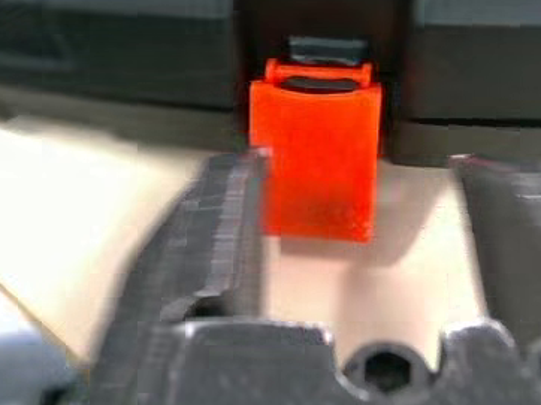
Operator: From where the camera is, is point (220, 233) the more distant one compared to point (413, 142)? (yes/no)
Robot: no
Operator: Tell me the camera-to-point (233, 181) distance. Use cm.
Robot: 8.6 cm
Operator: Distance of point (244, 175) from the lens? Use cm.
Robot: 8.7 cm
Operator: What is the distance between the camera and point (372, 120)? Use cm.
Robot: 12.2 cm
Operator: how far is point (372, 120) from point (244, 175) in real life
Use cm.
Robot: 4.5 cm
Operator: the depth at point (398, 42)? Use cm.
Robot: 11.9 cm
